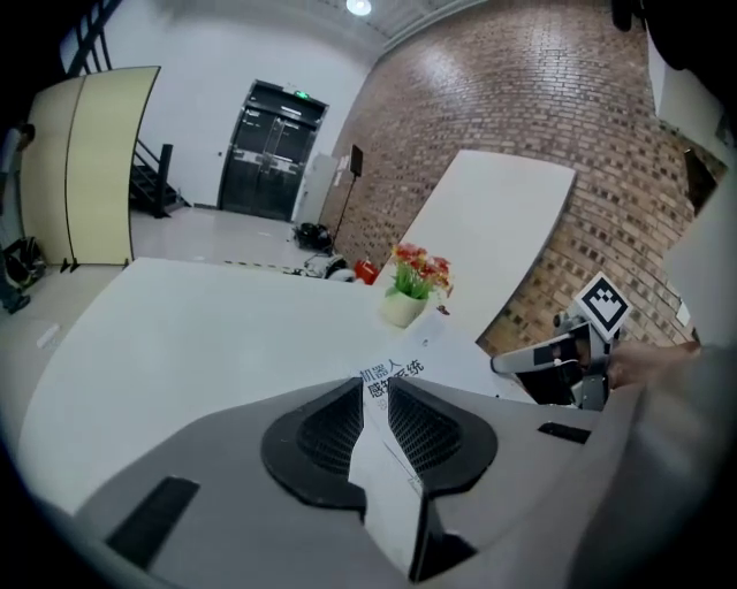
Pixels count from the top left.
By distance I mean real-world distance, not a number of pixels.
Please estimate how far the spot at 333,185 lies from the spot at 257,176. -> About 2068 millimeters.
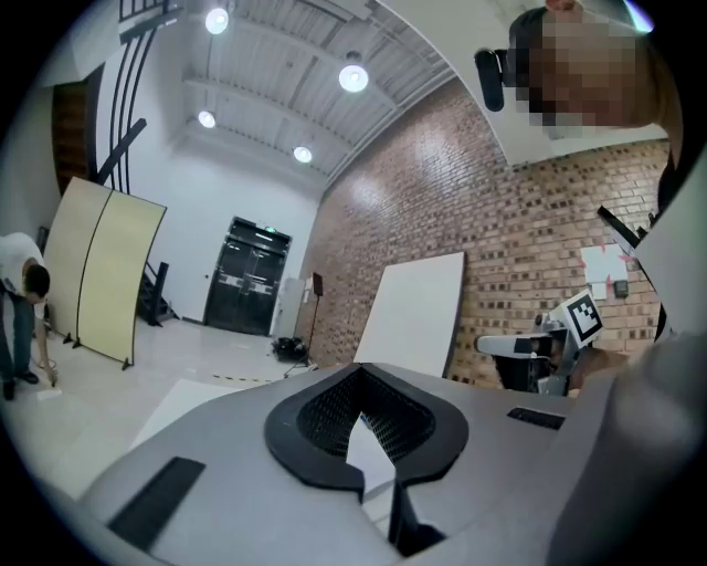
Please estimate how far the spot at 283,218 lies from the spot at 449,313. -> About 5540 millimeters.
